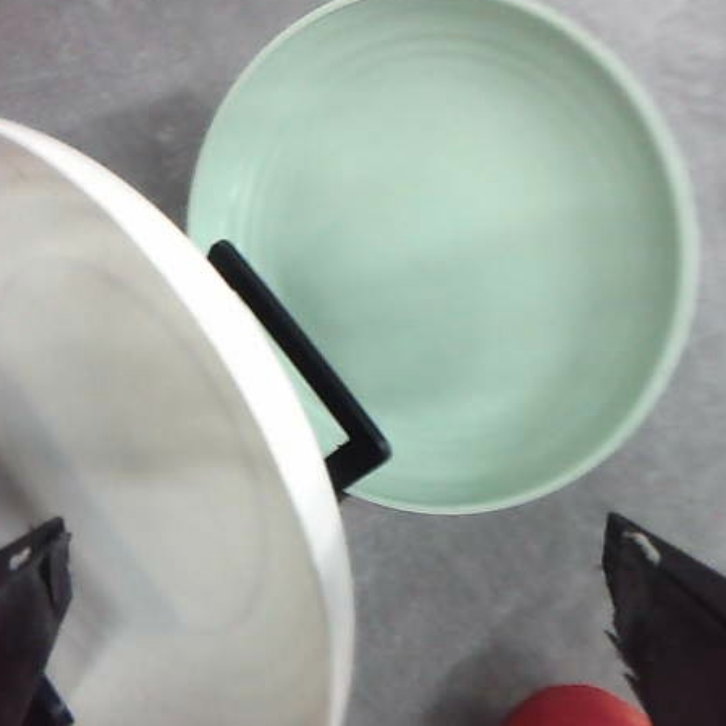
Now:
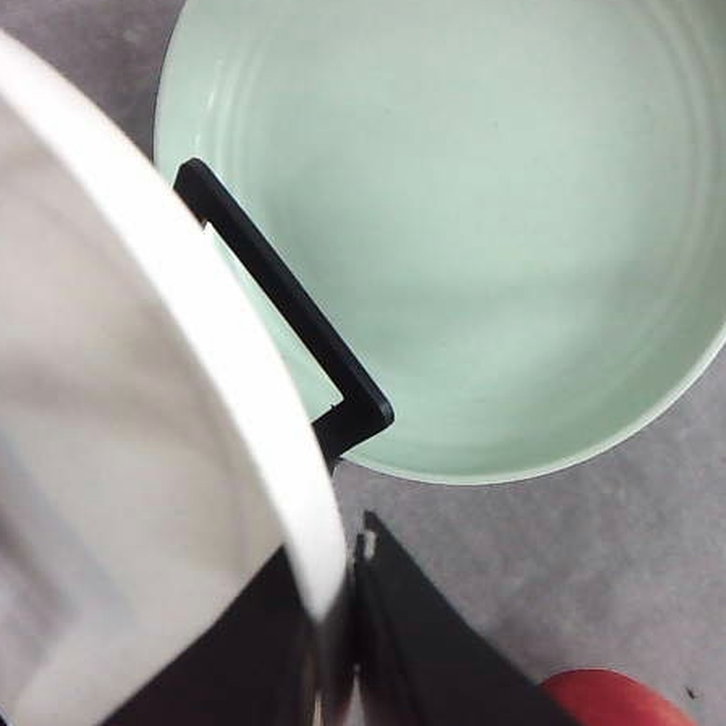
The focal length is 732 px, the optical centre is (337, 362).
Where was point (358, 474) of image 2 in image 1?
[361, 510]
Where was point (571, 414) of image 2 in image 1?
[542, 450]
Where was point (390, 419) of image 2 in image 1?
[388, 455]
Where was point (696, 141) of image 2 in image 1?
[629, 224]
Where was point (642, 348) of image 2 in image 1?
[597, 393]
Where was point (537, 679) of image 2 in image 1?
[521, 697]
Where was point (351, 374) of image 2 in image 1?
[354, 416]
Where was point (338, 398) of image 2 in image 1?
[345, 439]
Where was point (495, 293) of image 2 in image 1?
[475, 349]
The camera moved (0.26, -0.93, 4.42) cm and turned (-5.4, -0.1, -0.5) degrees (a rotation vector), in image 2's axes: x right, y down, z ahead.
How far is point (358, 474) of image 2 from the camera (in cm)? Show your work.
Match in image 1: (361, 510)
Lens distortion: small
With the camera's turn undone = (361, 510) rotated by (5.4, 0.1, 0.5) degrees = (361, 440)
Parallax in y = 440 − 474 = -34 px
Pixels from centre = 440 − 362 = 78 px
Depth = (focal length × move down − pixels from centre × move ahead) / parallax = (732 × (-0.93) − 78 × 4.42) / (-34) = (-680.76 − 344.76) / (-34) = -1025.52 / (-34) = 30.2 cm
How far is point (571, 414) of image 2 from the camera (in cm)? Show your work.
Match in image 1: (542, 450)
Lens distortion: small
With the camera's turn undone = (542, 450) rotated by (5.4, 0.1, 0.5) degrees = (541, 382)
Parallax in y = 382 − 414 = -32 px
Pixels from centre = 382 − 362 = 20 px
Depth = (focal length × move down − pixels from centre × move ahead) / parallax = (732 × (-0.93) − 20 × 4.42) / (-32) = (-680.76 − 88.4) / (-32) = -769.16 / (-32) = 24.0 cm
